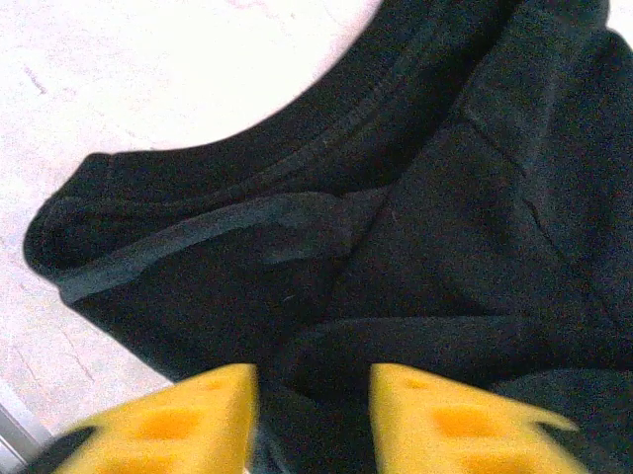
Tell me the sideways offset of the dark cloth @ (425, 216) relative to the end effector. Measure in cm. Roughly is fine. right 5 cm
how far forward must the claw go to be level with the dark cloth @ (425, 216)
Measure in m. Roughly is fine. 0.08 m
